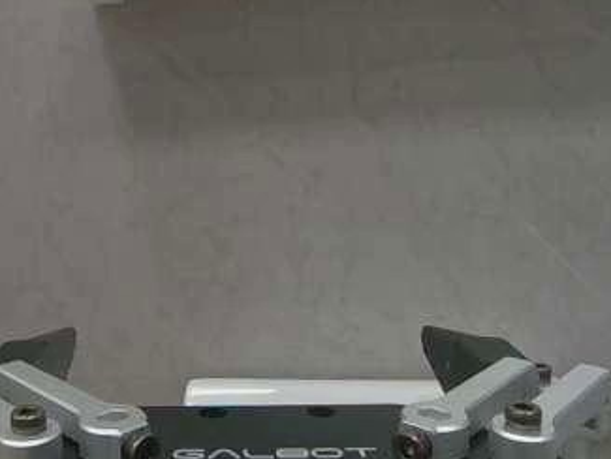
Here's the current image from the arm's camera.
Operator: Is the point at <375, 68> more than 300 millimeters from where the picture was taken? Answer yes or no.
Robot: yes
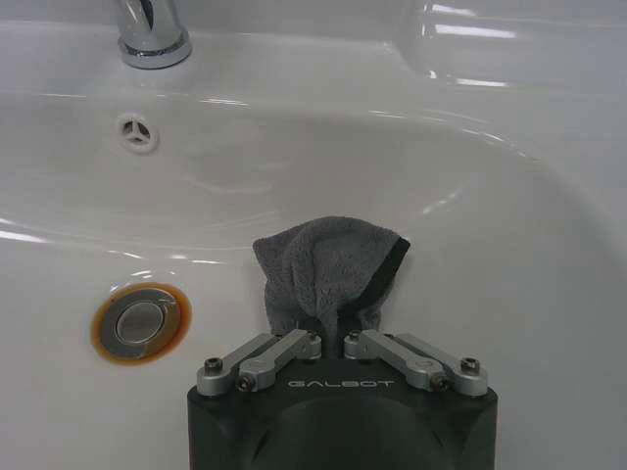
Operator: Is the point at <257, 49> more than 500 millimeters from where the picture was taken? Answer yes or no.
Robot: no
